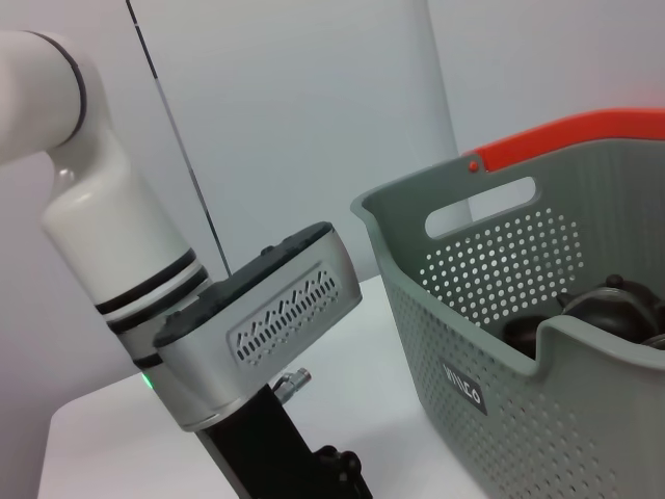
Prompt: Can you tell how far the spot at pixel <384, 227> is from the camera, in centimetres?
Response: 52 centimetres

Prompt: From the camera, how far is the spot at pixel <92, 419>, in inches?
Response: 28 inches

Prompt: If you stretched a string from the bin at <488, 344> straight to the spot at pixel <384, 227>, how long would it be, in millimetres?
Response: 219 millimetres

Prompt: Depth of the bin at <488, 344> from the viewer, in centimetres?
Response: 32 centimetres

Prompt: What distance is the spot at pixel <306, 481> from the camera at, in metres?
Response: 0.35 metres

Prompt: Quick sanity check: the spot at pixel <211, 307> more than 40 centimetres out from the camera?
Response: no

